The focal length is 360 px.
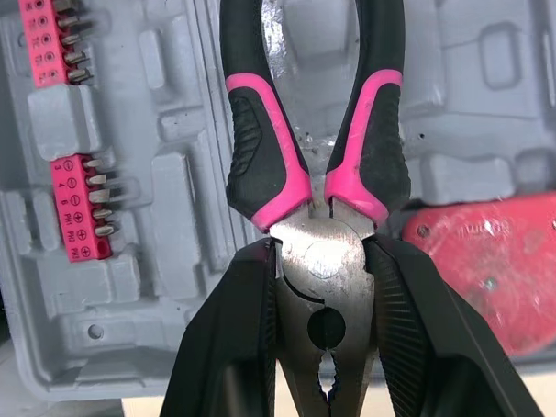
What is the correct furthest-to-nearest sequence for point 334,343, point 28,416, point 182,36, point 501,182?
1. point 28,416
2. point 182,36
3. point 501,182
4. point 334,343

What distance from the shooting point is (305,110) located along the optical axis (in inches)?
6.24

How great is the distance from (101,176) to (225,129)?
61 mm

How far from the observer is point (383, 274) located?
0.076 metres

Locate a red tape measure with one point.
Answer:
(494, 265)

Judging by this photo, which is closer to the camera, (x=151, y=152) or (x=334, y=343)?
(x=334, y=343)

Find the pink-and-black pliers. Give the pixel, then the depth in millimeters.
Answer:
[265, 129], 87 millimeters

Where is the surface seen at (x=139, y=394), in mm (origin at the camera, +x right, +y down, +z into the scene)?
(-64, 86, 166)

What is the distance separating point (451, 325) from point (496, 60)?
13.2 cm

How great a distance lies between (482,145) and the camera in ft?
0.485

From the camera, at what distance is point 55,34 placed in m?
0.158

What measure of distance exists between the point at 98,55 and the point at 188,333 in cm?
15.3

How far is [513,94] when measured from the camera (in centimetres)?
14.4

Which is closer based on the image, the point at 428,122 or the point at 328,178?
the point at 328,178

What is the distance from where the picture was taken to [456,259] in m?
0.134

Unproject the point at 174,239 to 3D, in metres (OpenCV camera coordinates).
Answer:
(-0.047, 0.014, 0.164)

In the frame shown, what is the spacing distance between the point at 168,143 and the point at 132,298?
75 mm

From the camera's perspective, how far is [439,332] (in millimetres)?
59

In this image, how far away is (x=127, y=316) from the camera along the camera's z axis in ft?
0.574
